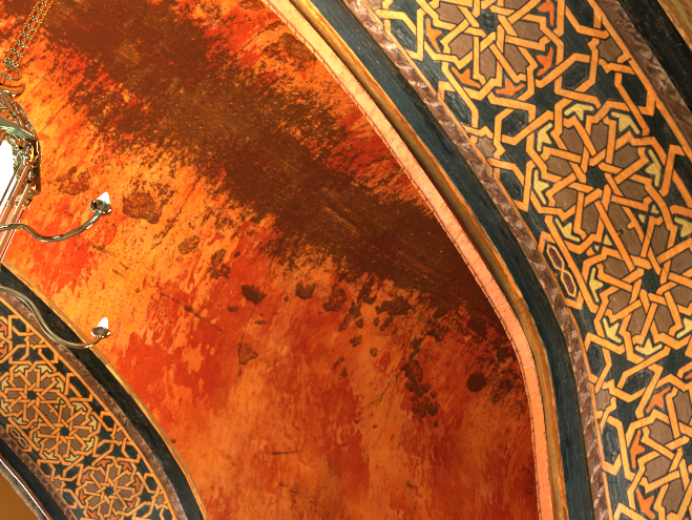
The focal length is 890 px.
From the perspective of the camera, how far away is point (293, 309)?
220 inches

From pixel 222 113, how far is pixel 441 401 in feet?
7.89

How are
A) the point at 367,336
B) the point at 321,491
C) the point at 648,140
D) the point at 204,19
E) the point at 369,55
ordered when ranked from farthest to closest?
1. the point at 367,336
2. the point at 321,491
3. the point at 204,19
4. the point at 369,55
5. the point at 648,140

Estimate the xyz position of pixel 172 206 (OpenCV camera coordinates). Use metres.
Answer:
(-0.92, -0.29, 5.24)

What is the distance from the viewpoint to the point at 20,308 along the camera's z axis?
486 cm

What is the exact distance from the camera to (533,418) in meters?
3.27

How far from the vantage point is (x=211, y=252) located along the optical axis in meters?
5.35

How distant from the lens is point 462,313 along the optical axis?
6109mm

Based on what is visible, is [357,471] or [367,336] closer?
[357,471]

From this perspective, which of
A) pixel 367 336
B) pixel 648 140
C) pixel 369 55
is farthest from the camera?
pixel 367 336

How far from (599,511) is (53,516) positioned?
359 centimetres

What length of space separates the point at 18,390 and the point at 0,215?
2244mm

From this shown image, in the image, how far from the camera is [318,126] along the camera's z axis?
5260mm

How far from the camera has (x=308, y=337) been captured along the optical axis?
5632 mm

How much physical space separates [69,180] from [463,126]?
238 centimetres

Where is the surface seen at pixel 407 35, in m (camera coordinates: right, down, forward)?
(0.22, -0.84, 3.42)

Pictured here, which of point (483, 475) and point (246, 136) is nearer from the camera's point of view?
point (246, 136)

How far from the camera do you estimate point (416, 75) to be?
11.4 ft

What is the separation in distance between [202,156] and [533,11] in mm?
2546

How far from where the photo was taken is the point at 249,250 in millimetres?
5453

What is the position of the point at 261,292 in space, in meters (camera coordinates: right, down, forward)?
(-0.47, 0.19, 5.49)

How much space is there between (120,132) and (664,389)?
3.34m
